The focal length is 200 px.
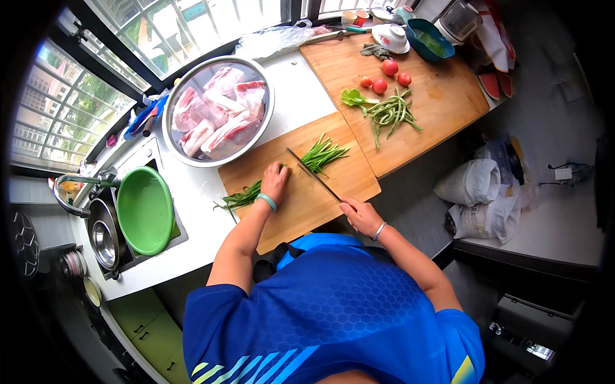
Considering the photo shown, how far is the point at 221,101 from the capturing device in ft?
1.656

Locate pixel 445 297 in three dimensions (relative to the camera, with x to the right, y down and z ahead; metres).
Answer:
(0.246, 0.208, 0.251)

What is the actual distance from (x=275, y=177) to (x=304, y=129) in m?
0.188

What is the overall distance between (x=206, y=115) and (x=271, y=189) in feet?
1.017

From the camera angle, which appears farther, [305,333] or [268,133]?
[268,133]

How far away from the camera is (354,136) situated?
2.031ft

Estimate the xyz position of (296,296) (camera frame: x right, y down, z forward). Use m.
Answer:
(-0.016, 0.132, 0.202)

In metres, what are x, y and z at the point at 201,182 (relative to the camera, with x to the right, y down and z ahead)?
(-0.367, -0.005, 0.589)

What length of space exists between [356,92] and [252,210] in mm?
495

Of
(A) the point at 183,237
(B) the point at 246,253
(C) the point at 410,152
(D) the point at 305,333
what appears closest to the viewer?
(D) the point at 305,333

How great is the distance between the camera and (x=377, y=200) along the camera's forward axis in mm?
1796

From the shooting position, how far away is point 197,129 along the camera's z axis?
47.6 cm

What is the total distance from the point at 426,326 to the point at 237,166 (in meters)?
0.610

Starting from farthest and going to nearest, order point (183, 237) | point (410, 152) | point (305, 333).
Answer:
point (410, 152) → point (183, 237) → point (305, 333)

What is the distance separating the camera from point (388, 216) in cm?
168.4

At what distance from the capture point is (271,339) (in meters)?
0.144

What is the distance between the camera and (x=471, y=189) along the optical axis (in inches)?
42.94

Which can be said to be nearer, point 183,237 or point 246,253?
point 246,253

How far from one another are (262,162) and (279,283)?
1.370ft

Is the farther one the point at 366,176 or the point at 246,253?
the point at 366,176

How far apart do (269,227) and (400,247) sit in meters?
0.377

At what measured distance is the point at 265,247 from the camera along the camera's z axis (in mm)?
566

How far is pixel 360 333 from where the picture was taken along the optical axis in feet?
0.520
